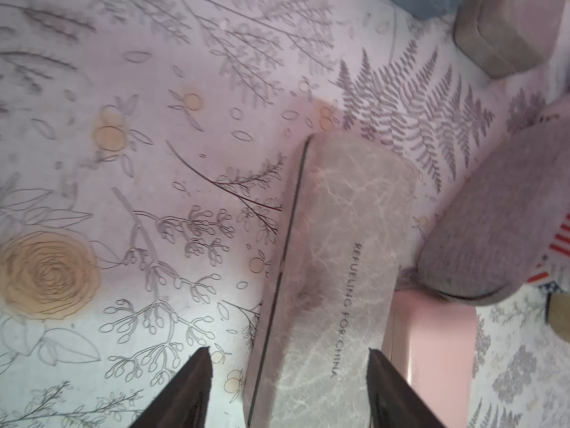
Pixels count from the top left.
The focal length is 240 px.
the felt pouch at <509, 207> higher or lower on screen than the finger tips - higher
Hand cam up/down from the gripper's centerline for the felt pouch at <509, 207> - up
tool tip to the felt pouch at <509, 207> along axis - 8.1 cm
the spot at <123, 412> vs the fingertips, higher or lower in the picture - lower
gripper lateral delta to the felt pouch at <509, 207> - 14.0 cm right
